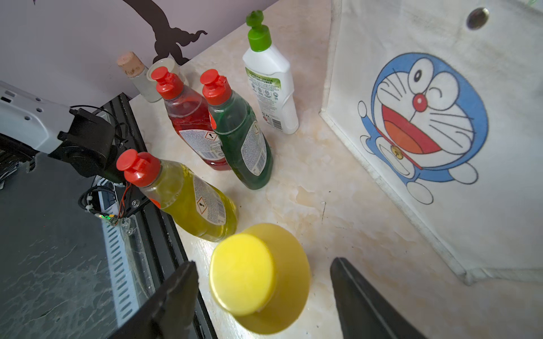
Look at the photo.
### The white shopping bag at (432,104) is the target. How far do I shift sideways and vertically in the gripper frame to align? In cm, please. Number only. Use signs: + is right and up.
[15.1, 5.6]

